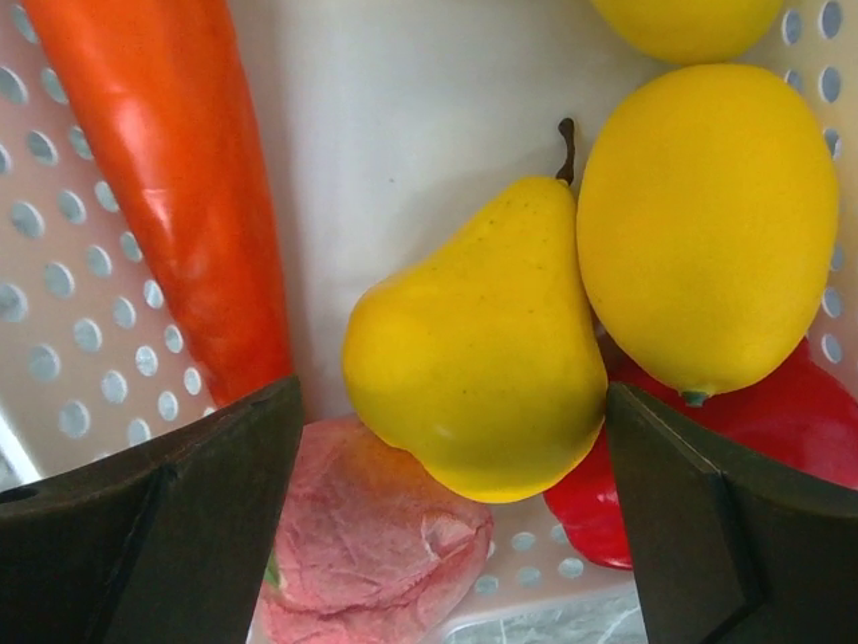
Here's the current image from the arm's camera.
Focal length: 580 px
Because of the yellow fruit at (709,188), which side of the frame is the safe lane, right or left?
left

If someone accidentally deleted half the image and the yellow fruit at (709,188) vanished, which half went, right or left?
right

